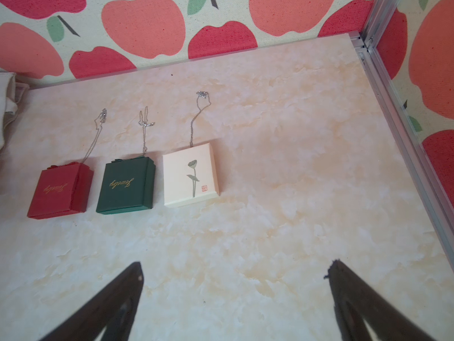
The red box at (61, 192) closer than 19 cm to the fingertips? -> no
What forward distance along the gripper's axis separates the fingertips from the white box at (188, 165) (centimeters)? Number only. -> 23.1
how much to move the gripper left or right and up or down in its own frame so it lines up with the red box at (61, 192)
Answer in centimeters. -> left by 31.4 and down by 10.7
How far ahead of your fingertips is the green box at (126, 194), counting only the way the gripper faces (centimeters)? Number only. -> 20.4
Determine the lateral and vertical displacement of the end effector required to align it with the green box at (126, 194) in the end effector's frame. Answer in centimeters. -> left by 18.5 and down by 9.9
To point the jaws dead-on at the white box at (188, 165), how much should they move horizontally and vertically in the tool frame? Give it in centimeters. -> left by 8.1 and down by 5.9
